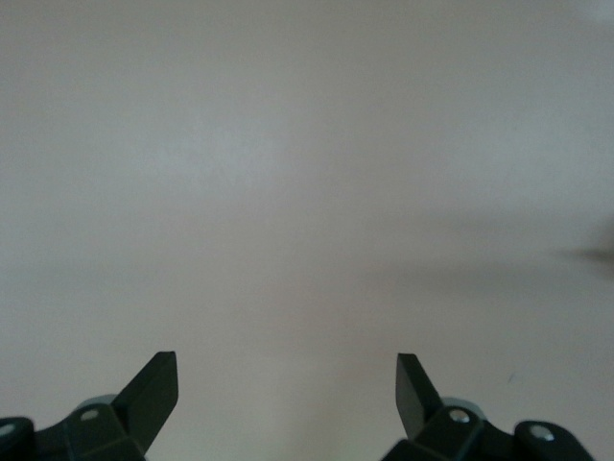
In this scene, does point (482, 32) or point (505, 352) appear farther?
point (505, 352)

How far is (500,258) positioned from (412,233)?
150 millimetres

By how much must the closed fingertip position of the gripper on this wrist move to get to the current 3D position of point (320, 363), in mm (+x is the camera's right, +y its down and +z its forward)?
(29, 163, 486)

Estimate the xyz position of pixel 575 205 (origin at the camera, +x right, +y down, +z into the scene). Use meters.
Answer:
(0.421, -0.047, 0.586)

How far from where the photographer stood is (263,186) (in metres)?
0.62

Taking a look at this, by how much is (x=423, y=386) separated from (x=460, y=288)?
1.771ft

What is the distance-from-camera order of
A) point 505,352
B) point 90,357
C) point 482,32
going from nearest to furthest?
point 482,32 → point 505,352 → point 90,357

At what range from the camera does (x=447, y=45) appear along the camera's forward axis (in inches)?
22.33

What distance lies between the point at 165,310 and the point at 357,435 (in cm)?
40.9

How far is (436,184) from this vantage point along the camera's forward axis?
59.6 cm

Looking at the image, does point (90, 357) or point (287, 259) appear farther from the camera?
point (90, 357)

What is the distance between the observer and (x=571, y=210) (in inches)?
23.11

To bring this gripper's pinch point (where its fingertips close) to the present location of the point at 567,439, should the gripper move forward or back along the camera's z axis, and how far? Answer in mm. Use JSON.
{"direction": "back", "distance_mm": 70}

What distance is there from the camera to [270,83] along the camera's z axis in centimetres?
59.2

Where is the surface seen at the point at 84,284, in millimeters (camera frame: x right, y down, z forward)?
(-404, 90, 662)

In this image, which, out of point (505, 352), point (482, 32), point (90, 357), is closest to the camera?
point (482, 32)

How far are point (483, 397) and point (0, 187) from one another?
91.8cm

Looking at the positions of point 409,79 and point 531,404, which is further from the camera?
point 531,404

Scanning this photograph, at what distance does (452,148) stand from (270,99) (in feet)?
0.99

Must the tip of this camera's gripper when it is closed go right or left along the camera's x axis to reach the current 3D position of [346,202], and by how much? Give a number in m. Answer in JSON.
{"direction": "right", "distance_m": 0.071}

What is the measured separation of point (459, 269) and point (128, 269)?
22.37 inches

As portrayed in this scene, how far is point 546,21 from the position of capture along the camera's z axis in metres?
0.55

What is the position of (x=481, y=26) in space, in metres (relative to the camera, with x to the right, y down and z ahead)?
(0.260, -0.316, 0.560)

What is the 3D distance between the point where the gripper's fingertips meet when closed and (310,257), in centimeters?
46.3

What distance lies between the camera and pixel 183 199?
628mm

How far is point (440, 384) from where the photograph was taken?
64.0 centimetres

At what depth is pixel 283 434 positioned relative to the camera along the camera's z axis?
0.67m
